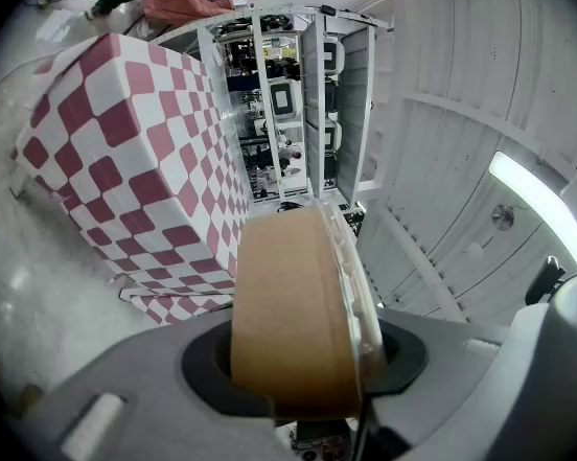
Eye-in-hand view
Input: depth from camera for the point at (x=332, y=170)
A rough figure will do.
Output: Roughly 6 feet.
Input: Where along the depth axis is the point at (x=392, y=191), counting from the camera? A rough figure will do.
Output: Depth: 9 feet.
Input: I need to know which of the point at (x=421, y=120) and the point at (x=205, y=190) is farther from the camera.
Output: The point at (x=421, y=120) sits farther back.
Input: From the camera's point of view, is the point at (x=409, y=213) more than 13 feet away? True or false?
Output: false
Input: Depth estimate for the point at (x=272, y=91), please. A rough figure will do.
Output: 3 feet or so.
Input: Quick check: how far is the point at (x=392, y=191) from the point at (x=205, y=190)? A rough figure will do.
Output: About 11 feet, straight-line.
